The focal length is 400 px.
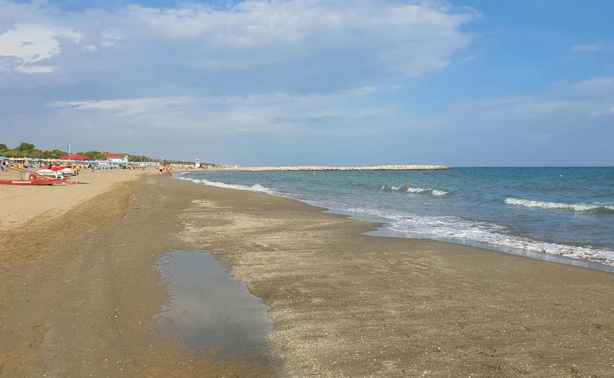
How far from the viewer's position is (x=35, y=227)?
11688 millimetres

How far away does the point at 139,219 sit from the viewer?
14320 millimetres

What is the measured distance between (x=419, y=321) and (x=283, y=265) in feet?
11.6

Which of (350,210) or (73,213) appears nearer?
(73,213)

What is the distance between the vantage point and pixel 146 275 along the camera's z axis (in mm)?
7168

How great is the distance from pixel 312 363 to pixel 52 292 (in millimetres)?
4452

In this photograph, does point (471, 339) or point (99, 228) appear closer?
point (471, 339)

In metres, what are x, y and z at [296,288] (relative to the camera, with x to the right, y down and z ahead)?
(-0.17, 1.63, 6.46)

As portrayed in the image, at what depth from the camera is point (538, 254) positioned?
9383 millimetres

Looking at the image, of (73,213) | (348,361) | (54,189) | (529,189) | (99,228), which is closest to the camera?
(348,361)

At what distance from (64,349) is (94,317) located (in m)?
0.92

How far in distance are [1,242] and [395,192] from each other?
29.9 metres

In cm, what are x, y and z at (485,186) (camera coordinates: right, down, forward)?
(1988, -29, 4394)

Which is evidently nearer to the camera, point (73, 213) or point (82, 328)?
point (82, 328)

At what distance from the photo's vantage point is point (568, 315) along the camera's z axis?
5.18 meters

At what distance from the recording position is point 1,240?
31.8 ft

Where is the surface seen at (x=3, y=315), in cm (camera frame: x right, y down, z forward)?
(-390, 163, 508)

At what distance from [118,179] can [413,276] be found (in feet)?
158

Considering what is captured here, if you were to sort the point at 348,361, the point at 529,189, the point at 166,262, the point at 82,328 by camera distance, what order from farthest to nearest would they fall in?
the point at 529,189 > the point at 166,262 > the point at 82,328 > the point at 348,361

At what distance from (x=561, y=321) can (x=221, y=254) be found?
21.8ft

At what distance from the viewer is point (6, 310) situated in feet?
17.3

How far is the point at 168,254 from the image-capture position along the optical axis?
901cm

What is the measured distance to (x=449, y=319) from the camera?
504cm
